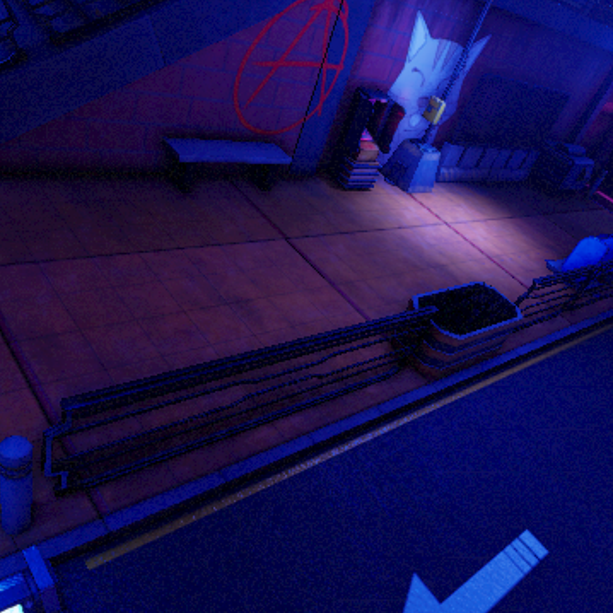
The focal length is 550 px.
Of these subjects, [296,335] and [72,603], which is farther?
[296,335]

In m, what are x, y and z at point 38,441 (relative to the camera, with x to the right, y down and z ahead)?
(-2.59, 1.33, 5.26)

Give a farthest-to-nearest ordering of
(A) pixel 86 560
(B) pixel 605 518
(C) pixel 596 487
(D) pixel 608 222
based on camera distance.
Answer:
(D) pixel 608 222, (C) pixel 596 487, (B) pixel 605 518, (A) pixel 86 560

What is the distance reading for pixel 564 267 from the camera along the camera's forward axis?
43.1ft

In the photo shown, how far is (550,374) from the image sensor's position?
32.2ft

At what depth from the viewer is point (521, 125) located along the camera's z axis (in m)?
16.8

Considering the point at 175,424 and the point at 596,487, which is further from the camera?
the point at 596,487

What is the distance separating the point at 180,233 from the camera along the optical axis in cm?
909

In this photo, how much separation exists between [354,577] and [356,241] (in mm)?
6971

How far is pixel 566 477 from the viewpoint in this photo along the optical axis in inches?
301

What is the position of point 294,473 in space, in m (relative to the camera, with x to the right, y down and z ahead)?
(-0.13, 1.96, 6.15)

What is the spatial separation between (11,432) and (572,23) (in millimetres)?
16717

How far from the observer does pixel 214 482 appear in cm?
549

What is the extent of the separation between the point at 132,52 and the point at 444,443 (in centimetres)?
745

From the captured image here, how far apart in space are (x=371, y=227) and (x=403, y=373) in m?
4.52

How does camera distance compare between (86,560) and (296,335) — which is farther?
(296,335)

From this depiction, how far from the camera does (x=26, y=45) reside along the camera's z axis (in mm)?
9530

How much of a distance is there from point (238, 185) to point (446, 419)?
246 inches

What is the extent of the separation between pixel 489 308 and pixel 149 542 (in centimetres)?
614

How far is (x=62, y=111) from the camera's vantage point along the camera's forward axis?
345 inches

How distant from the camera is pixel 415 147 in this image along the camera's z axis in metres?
13.9

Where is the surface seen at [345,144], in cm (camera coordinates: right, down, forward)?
(89, -348, 1250)

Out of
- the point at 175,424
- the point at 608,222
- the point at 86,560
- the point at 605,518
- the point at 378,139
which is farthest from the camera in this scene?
the point at 608,222
